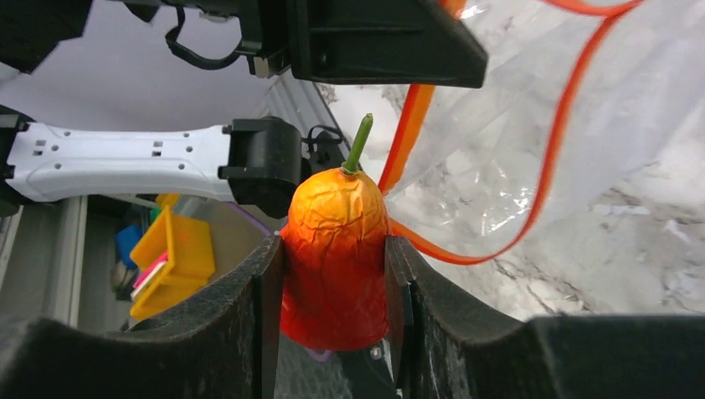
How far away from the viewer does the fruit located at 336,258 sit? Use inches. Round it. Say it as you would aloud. Five inches
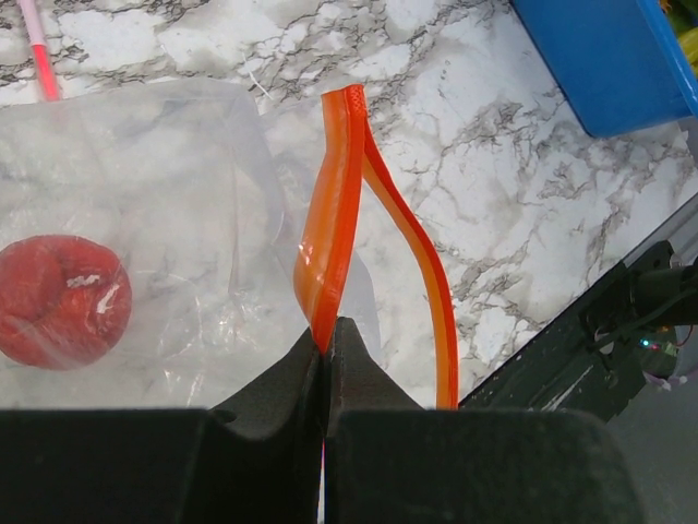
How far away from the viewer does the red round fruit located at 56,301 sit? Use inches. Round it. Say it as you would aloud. Ten inches
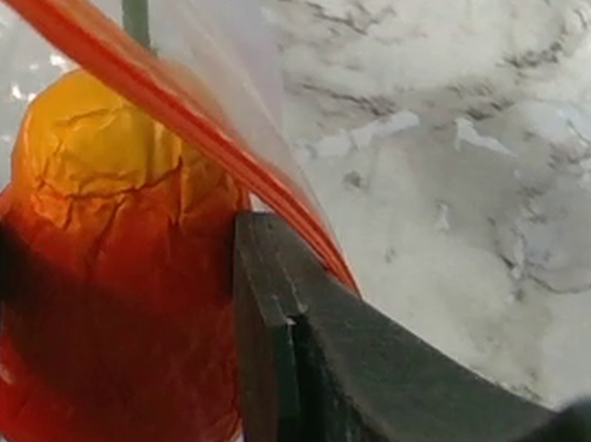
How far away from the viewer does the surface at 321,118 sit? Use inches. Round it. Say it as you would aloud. Twelve inches
